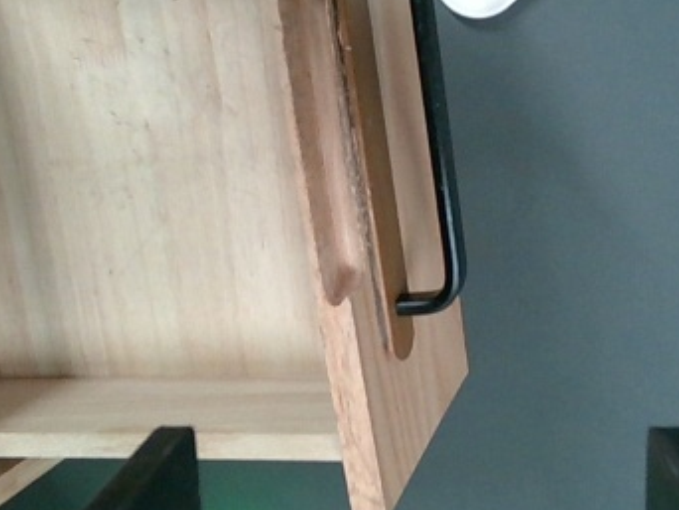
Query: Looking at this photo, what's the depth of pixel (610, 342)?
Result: around 57.3 centimetres
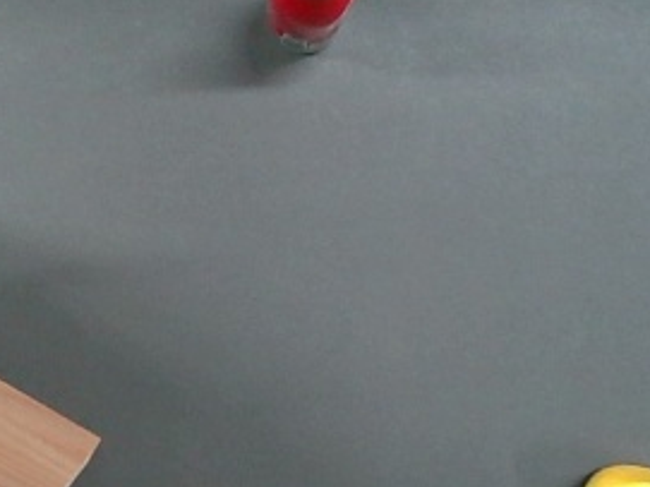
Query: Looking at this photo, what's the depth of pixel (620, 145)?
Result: around 70.3 centimetres
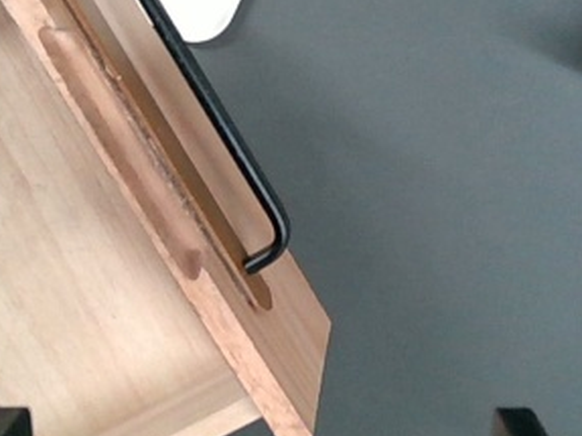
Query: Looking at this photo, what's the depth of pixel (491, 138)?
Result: around 62.6 centimetres
